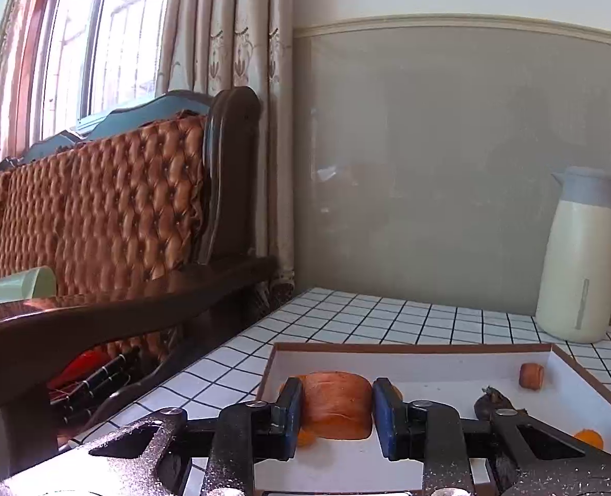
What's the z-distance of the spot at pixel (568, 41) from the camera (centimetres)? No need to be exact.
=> 52 centimetres
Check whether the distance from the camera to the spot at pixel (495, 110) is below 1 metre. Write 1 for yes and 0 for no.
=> 1
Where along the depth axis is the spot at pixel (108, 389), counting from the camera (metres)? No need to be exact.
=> 0.55 metres
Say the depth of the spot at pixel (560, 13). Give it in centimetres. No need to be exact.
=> 52 centimetres
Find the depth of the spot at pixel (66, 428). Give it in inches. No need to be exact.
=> 18 inches
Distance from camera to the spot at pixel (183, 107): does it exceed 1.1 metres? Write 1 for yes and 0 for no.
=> 0
